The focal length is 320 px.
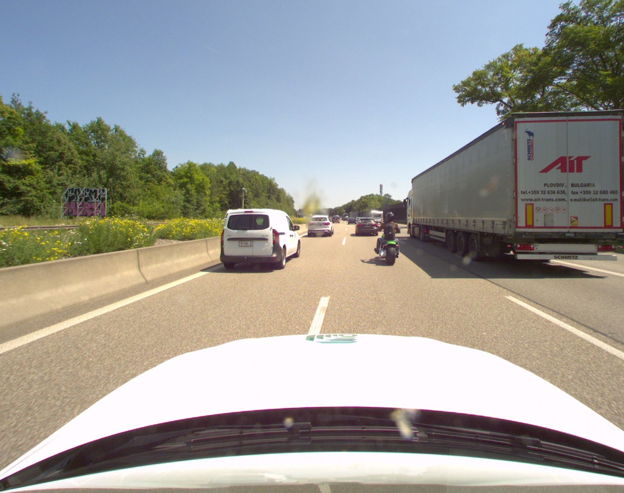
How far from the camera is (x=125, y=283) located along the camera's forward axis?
278 inches

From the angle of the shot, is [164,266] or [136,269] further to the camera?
[164,266]

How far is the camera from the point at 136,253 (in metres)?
7.62

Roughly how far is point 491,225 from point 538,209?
1782 mm

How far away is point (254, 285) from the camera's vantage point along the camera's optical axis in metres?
7.41

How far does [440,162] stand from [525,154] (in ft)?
23.8

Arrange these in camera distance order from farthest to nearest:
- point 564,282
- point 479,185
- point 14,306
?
point 479,185 → point 564,282 → point 14,306

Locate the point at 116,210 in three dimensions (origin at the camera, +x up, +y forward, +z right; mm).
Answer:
(5576, 49648, -29597)

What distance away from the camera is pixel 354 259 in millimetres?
11571

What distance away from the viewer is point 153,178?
6884 cm

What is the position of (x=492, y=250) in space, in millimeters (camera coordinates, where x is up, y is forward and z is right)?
(-100, 9530, 5570)

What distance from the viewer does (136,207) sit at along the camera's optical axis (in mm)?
53357

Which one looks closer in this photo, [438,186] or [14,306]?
[14,306]

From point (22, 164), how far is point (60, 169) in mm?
5102

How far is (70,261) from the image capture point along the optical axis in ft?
19.5

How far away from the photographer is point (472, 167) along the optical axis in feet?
33.5

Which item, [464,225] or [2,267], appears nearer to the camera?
[2,267]

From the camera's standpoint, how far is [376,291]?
6.52m

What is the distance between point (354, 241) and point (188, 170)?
6267 centimetres

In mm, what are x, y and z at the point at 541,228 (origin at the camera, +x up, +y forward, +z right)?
(430, 7156, 5397)

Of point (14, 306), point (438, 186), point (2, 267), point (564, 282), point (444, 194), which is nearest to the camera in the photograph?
point (14, 306)

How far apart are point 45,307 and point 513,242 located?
10.6 m

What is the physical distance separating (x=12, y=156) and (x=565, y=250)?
53760 mm
